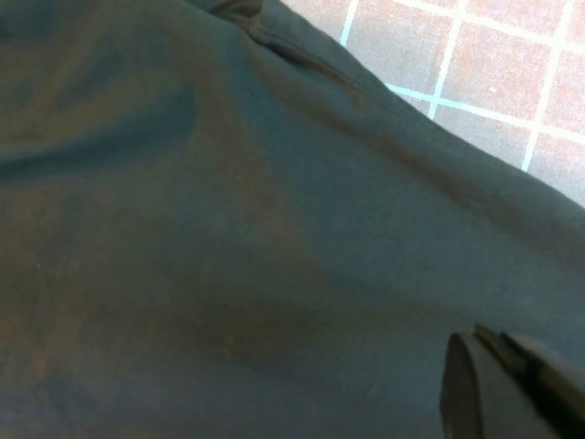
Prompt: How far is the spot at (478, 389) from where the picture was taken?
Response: 8.9 cm

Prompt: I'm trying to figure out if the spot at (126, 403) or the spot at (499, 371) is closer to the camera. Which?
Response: the spot at (499, 371)

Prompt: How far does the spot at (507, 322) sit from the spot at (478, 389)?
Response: 17.4 cm

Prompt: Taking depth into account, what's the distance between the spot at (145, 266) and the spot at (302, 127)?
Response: 9.5 cm

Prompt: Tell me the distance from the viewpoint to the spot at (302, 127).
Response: 25.1 cm

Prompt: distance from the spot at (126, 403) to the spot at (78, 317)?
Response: 4.4 cm

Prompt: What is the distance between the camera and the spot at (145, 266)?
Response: 24.8 cm

